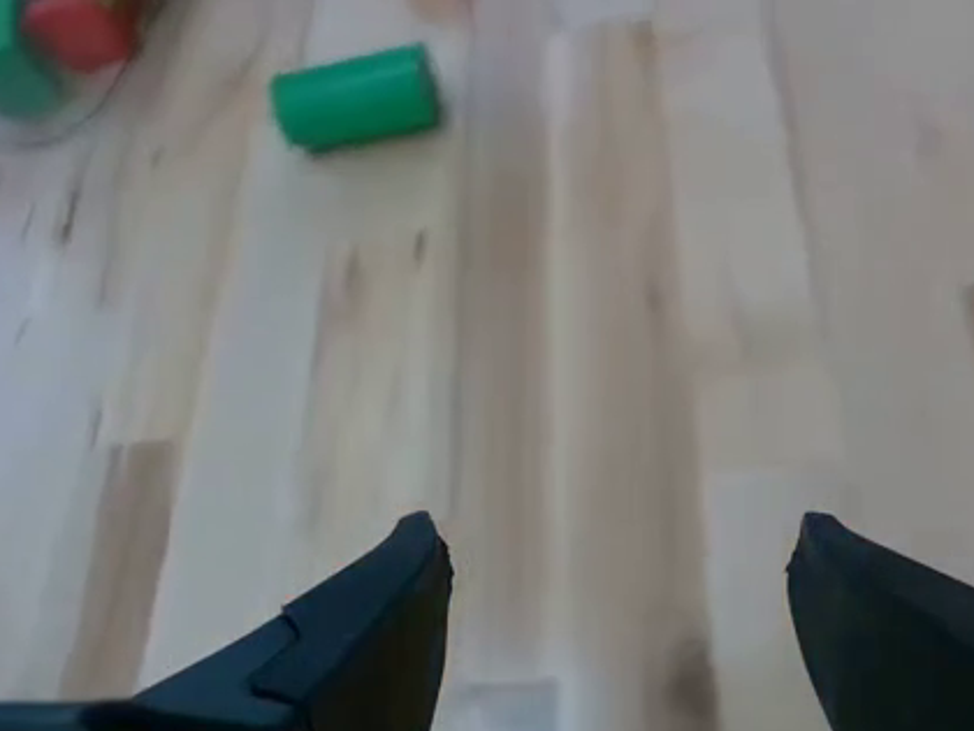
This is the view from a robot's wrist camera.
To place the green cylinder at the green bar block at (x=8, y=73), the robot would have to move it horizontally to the left in the image.
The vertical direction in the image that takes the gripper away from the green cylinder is down.
